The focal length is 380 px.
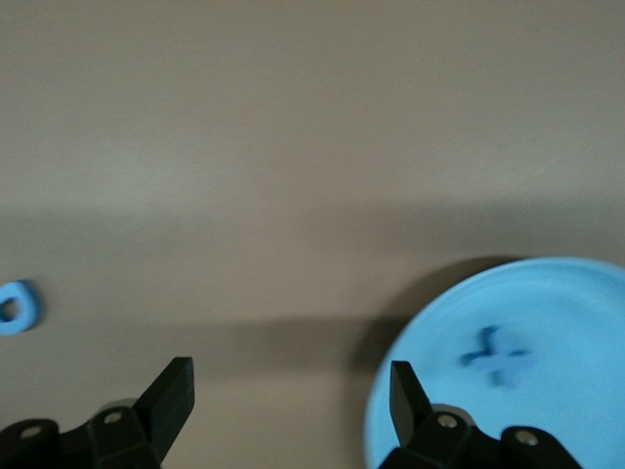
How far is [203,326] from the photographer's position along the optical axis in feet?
0.67

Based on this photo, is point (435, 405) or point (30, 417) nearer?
point (435, 405)

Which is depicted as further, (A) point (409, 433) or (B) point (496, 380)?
(B) point (496, 380)

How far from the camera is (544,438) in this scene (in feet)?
0.33

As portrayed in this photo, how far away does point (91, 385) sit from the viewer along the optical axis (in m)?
0.21

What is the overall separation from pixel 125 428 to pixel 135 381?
11.8cm

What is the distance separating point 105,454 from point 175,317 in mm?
119

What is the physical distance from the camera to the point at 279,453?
0.708 feet

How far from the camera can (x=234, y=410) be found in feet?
0.69

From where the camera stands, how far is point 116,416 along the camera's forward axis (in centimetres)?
10.7

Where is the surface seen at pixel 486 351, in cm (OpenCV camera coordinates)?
(8.7, 5.7, 19.1)

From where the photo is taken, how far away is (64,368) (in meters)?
0.20

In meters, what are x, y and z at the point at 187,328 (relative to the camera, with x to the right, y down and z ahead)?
(-0.070, 0.049, 0.204)

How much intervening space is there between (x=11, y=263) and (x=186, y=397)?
131 millimetres

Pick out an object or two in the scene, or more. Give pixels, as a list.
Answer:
- blue plate (587,293)

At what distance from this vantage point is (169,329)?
0.669 feet

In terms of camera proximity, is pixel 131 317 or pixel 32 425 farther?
pixel 131 317

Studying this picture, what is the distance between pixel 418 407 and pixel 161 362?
147 mm
